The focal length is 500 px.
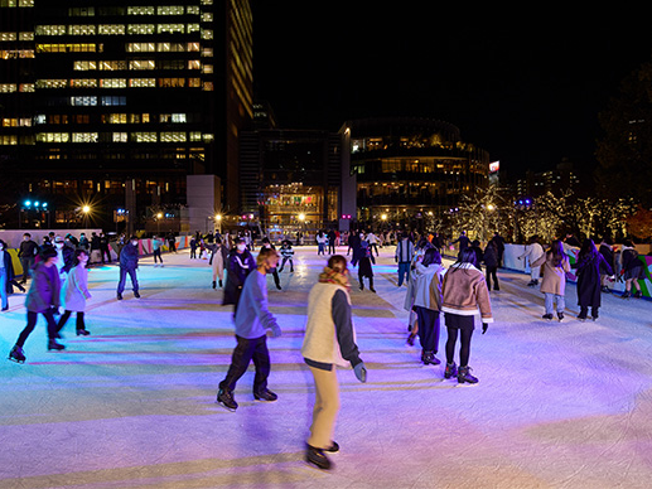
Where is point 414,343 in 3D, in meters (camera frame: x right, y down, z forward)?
(1.36, 1.53, 7.80)

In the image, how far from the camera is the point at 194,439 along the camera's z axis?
412 centimetres

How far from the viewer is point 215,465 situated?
363cm

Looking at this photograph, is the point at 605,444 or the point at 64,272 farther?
the point at 64,272

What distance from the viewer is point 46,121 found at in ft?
253

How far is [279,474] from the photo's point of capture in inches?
138

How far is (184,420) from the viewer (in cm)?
454

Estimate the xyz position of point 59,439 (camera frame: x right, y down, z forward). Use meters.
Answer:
(-2.23, 1.63, 4.08)

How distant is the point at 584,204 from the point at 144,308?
45.2m

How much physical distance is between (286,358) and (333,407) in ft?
10.4

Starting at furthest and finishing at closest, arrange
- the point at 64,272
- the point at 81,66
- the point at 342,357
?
1. the point at 81,66
2. the point at 64,272
3. the point at 342,357

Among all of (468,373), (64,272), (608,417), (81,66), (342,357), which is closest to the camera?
(342,357)

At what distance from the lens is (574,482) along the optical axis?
11.7ft

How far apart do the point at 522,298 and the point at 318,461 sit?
1106 cm

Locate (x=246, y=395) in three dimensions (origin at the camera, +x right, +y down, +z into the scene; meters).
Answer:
(-0.84, 1.60, 5.26)

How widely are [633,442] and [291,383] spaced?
326cm

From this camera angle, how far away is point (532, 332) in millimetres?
8972

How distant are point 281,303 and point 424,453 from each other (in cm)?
817

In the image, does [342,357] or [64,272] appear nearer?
[342,357]

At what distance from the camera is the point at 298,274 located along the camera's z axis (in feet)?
64.2

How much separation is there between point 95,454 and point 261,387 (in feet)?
5.67

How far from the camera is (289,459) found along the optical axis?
3764mm

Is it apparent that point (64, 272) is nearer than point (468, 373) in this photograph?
No
